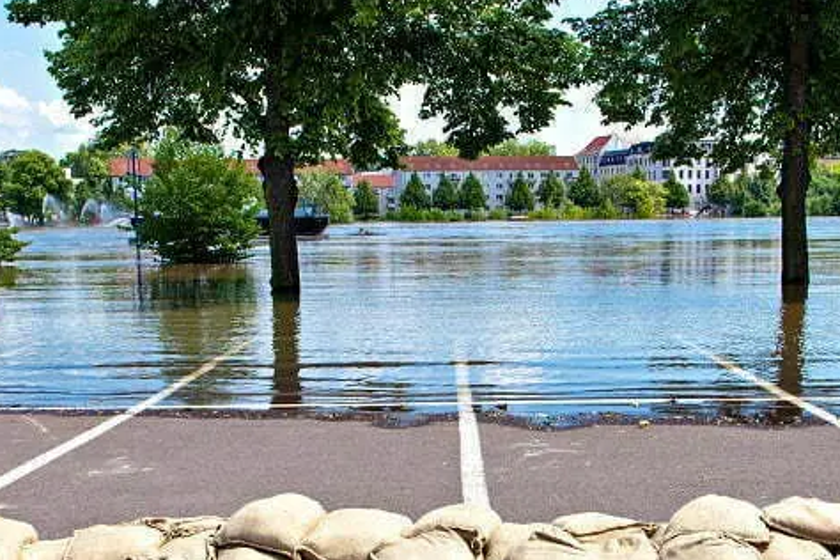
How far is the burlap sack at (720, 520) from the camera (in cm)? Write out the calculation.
Opposite edges: (659, 530), (770, 533)
Actual span ≈ 39.2 cm
Span in pixels = sqrt((770 - 659)^2 + (533 - 530)^2) = 111 px
Focal length ≈ 1150 px
Depth = focal length * actual span / span in pixels = 1150 * 39.2 / 111 = 406.1 cm
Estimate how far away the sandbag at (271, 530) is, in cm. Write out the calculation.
Opposite edges: (218, 545), (325, 512)
Actual span ≈ 39.2 cm
Span in pixels = sqrt((325 - 218)^2 + (545 - 512)^2) = 112 px
Depth = focal length * actual span / span in pixels = 1150 * 39.2 / 112 = 402.5 cm
